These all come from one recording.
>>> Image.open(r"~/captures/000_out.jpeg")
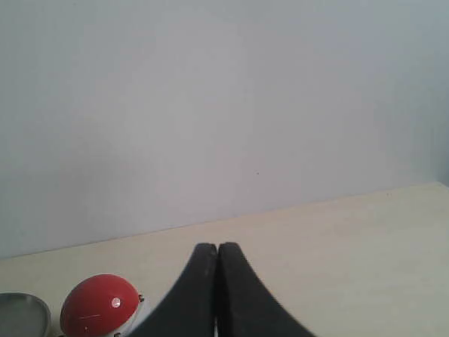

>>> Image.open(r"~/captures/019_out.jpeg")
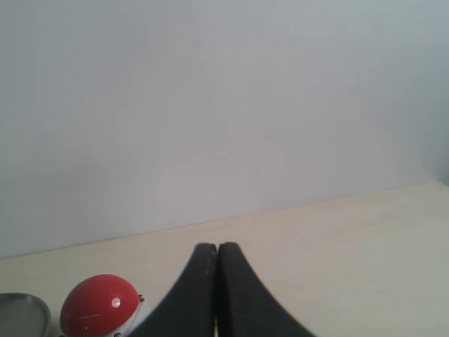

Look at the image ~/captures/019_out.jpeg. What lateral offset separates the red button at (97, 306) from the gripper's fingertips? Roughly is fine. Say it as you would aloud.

left by thirteen centimetres

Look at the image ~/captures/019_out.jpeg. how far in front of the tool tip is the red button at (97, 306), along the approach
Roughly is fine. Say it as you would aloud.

twenty-four centimetres

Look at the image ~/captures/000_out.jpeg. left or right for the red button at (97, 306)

left

